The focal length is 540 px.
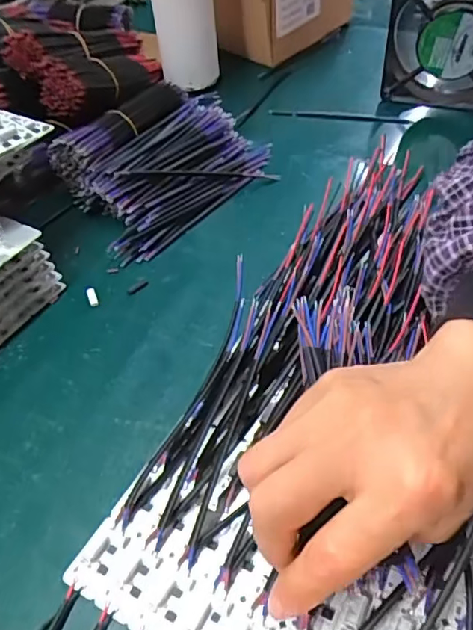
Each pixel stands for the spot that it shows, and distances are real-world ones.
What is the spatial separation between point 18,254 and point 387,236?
0.810 feet

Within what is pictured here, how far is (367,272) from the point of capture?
0.35 metres

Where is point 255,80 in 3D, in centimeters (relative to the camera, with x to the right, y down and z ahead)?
(2.1, -26.5, 60.1)

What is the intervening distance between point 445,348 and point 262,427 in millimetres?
109

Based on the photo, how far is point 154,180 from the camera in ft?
1.46

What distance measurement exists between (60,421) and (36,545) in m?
0.07

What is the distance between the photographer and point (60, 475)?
294mm

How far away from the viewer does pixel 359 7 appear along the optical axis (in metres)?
0.81

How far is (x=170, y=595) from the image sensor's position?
24.7 centimetres

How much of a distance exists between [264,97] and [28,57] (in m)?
0.23

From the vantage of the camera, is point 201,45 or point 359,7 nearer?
point 201,45

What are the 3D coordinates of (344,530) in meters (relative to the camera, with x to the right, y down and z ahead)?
(0.039, 0.078, 0.197)

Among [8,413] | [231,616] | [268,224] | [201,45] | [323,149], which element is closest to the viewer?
[231,616]

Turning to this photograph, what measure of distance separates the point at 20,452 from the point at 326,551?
189 millimetres

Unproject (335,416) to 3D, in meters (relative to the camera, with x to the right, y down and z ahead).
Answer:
(0.039, 0.040, 0.213)

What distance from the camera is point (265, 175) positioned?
0.47 m

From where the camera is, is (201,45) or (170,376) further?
(201,45)

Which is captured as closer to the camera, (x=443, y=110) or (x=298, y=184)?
(x=298, y=184)

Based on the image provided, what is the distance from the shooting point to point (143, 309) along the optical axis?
376mm

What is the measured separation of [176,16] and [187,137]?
172 mm

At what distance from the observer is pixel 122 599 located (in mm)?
248

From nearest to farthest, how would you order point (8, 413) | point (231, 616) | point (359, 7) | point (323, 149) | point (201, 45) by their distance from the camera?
point (231, 616)
point (8, 413)
point (323, 149)
point (201, 45)
point (359, 7)

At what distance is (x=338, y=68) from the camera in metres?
0.60
